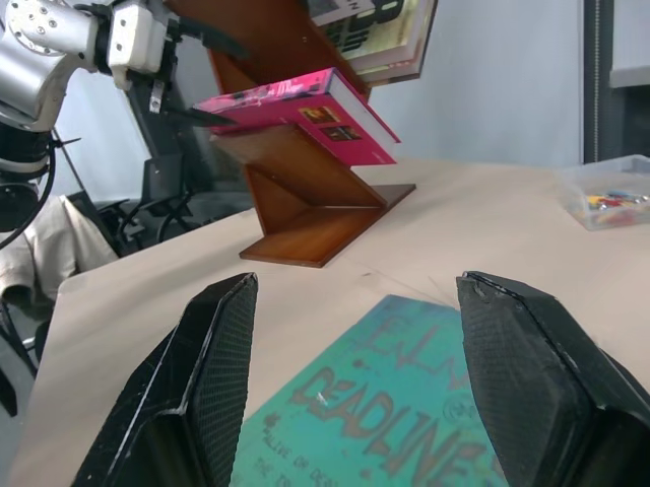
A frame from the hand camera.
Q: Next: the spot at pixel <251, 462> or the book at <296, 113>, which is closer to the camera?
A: The spot at pixel <251, 462> is nearer the lens.
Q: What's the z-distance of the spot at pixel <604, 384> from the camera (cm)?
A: Maybe 5.8 centimetres.
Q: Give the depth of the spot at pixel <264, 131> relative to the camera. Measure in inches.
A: Depth: 20.6 inches.
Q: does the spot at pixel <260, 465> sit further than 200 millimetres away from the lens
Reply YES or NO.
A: YES
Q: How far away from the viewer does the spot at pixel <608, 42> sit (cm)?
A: Depth: 67.4 centimetres.
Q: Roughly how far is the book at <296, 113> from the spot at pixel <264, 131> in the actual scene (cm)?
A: The distance is about 6.9 centimetres.
